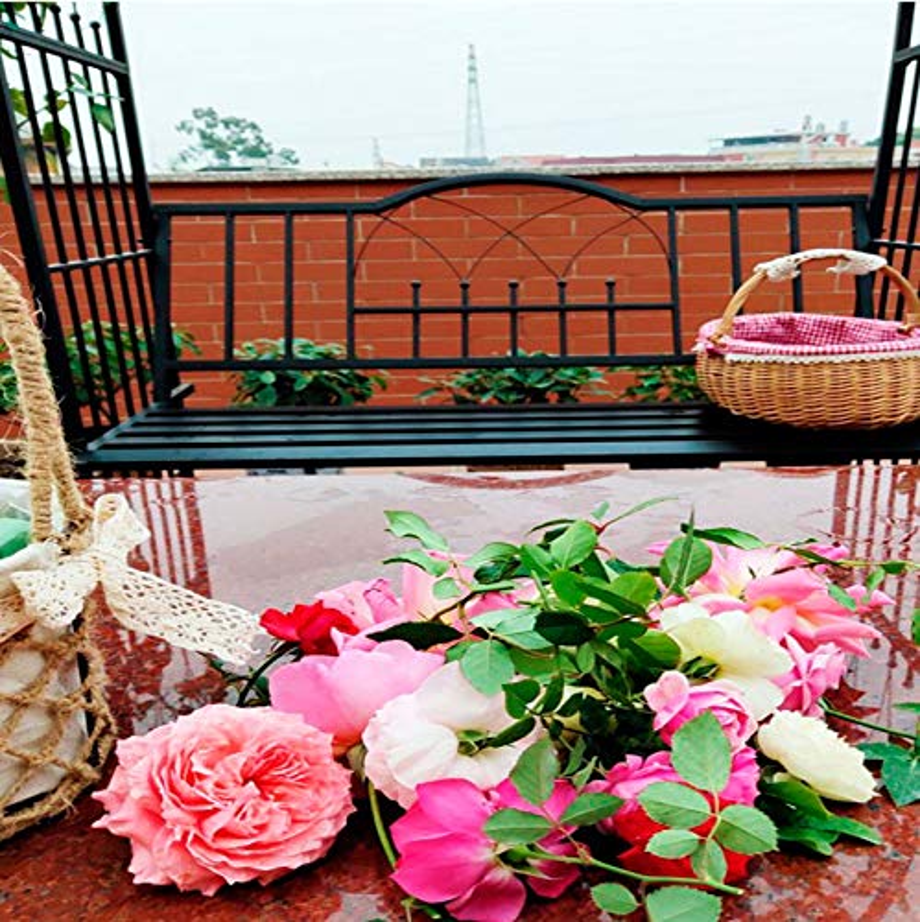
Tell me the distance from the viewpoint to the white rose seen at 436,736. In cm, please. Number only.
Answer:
60.5
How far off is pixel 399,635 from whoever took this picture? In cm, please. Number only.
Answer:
64.2
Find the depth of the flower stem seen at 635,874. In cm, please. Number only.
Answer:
58.6
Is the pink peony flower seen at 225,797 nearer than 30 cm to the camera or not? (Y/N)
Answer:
N
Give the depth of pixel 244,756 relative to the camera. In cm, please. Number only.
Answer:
61.4
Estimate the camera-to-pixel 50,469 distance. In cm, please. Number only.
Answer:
63.0
